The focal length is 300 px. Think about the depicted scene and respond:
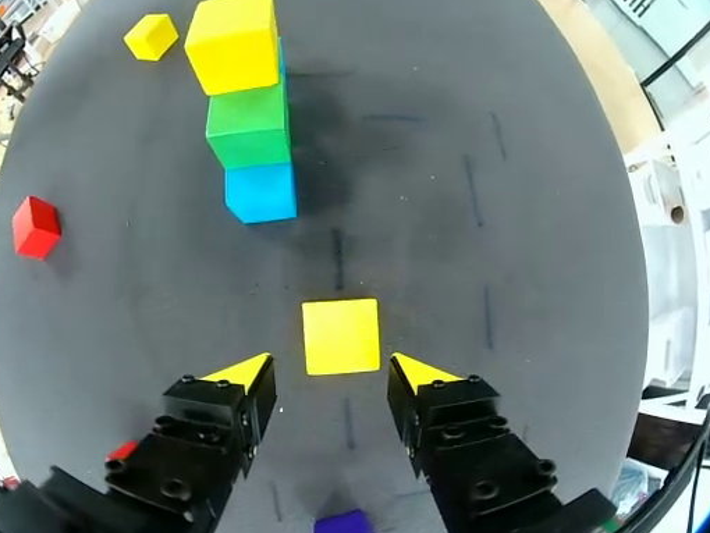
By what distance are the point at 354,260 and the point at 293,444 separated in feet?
0.345

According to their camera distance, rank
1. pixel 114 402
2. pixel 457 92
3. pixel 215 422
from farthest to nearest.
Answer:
1. pixel 457 92
2. pixel 114 402
3. pixel 215 422

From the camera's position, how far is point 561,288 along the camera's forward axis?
0.529 feet

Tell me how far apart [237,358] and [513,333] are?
0.155 m

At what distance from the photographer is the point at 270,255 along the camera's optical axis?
0.146m

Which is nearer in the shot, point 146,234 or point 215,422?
point 215,422

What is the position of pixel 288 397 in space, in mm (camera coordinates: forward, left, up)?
(138, 33, -68)

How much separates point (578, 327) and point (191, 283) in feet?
0.810

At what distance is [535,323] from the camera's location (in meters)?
0.156

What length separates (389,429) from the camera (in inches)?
5.55

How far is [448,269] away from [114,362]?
20.6 centimetres

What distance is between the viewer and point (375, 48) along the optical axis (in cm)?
17.1

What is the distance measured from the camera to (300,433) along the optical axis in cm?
13.6

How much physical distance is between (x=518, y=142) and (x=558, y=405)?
0.614 feet

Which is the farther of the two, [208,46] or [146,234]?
[146,234]

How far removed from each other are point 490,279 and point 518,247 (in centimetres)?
3.0

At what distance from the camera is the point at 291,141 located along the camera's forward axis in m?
0.155

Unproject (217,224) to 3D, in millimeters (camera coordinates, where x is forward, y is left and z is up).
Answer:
(145, 73, 22)

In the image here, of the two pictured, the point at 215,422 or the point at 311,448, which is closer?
the point at 215,422

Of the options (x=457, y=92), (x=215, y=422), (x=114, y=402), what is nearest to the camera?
(x=215, y=422)

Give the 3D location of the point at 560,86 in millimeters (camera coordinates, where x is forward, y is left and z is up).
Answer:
(189, -199, 167)

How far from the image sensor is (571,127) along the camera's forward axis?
0.599 feet

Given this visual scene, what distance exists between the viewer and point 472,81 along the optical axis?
175mm
